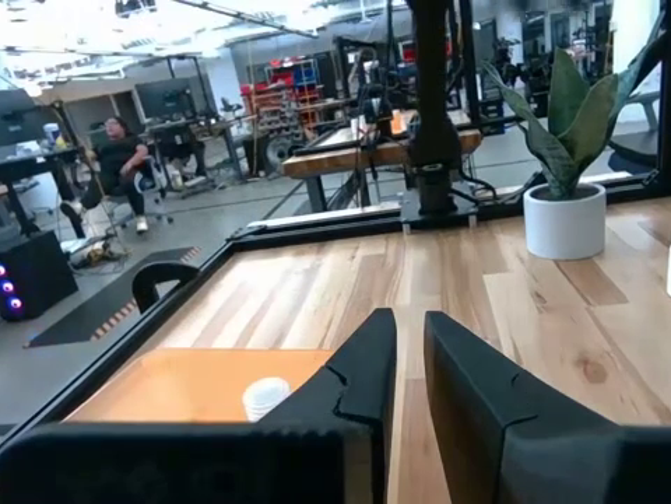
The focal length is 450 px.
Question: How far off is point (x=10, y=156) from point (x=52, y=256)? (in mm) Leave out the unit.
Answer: 971

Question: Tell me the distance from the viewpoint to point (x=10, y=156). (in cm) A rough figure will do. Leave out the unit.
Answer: 383

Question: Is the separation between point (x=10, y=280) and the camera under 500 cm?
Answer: Yes

